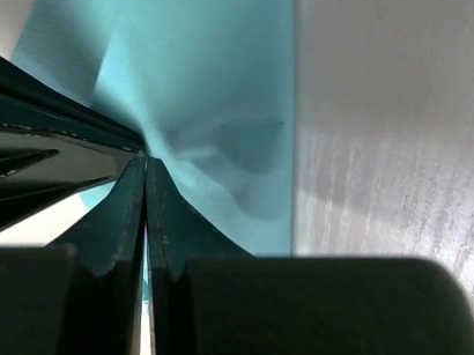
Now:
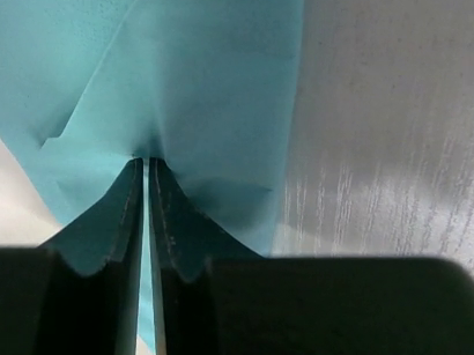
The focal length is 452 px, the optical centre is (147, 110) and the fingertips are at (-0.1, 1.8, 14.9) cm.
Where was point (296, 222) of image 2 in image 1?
[310, 185]
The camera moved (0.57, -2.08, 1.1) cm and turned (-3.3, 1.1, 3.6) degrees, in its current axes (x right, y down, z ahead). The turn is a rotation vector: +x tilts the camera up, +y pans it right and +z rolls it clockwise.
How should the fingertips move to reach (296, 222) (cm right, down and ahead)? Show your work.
Match in image 1: (310, 185)
Lens distortion: small
With the camera's turn undone = (310, 185) rotated by (3.3, -1.1, -3.6) degrees = (303, 148)
Parallax in y = 148 − 222 = -74 px
Pixels from centre = 148 − 110 = 38 px
Depth = (focal length × move down − pixels from centre × move ahead) / parallax = (452 × (-2.08) − 38 × 1.1) / (-74) = (-940.16 − 41.8) / (-74) = -981.96 / (-74) = 13.3 cm
Right of the camera = (x − centre x) × depth / focal length = (296 − 147) × 13.3 / 452 = 4.4 cm
Down from the camera = (y − centre y) × depth / focal length = (222 − 110) × 13.3 / 452 = 3.3 cm
Offset = (right, down, depth) − fingertips = (4.4, 3.3, 13.3) − (-0.1, 1.8, 14.9) = (4.5, 1.5, -1.6) cm
If I closed now, would that point be between the fingertips? maybe
